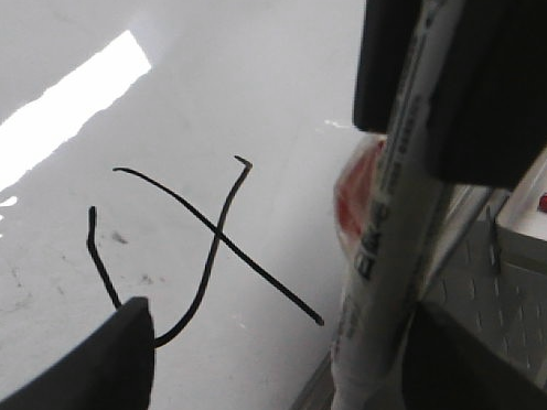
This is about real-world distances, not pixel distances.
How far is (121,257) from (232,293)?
45 millimetres

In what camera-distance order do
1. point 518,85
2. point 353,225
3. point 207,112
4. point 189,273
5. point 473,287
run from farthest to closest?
point 473,287 → point 207,112 → point 189,273 → point 353,225 → point 518,85

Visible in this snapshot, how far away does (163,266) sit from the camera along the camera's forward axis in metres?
0.216

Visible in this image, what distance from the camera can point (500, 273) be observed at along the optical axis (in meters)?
0.507

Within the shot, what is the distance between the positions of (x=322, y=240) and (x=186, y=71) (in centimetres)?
10.1

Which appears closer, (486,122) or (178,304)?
(486,122)

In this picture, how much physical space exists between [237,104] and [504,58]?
0.597 ft

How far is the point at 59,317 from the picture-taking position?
0.199 m

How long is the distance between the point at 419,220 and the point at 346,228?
2.1 centimetres

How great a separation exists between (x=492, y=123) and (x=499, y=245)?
42.3 centimetres

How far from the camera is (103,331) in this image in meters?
0.096

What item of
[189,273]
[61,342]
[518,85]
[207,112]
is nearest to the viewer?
[518,85]

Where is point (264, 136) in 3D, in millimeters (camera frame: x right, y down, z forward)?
(-4, -32, 252)

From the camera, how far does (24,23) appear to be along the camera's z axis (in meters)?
0.237

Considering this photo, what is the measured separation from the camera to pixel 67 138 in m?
0.224

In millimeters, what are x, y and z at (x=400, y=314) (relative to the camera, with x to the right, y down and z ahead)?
(27, 23, 118)

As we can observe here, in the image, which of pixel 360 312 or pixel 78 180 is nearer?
pixel 360 312

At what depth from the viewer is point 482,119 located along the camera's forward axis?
8.9cm

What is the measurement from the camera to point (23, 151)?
21.7 cm

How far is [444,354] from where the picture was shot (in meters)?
0.093

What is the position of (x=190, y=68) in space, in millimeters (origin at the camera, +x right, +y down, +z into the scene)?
(-39, -64, 254)

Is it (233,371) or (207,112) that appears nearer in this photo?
(233,371)

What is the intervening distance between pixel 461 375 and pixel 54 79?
0.206 m
